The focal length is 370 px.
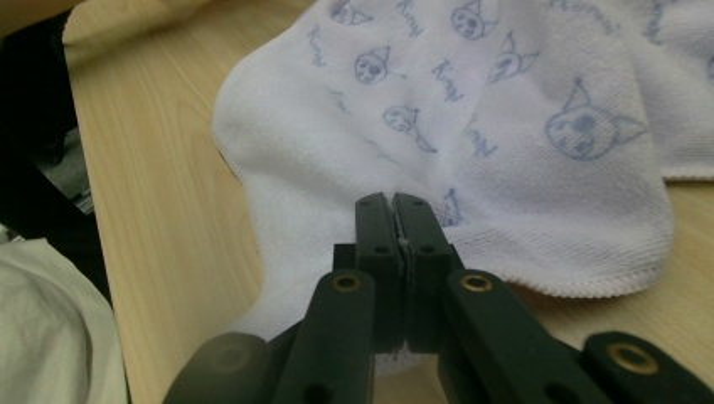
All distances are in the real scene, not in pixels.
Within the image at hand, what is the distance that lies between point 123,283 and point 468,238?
157 mm

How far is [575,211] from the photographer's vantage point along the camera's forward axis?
0.122 meters

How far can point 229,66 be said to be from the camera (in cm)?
25.3

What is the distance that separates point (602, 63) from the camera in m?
0.122

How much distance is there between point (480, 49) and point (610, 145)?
8.7 centimetres

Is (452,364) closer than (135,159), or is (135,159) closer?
(452,364)

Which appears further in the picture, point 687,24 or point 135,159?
point 135,159

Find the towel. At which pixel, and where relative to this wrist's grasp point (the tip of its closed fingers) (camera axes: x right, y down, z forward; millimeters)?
(470,118), offset (42, -44, 52)

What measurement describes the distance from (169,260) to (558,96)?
7.04 inches

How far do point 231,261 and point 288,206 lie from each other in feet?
0.116

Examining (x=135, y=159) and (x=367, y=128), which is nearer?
(x=367, y=128)

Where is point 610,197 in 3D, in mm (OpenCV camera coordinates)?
(81, -1, 116)

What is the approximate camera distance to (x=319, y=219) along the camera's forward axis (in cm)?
14.9

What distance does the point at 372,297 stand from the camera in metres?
0.067

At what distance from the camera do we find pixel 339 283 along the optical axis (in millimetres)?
72

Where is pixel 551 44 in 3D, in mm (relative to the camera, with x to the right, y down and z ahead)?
(76, -61, 141)

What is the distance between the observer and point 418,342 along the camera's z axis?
8.0 centimetres

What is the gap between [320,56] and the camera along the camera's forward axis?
0.208m
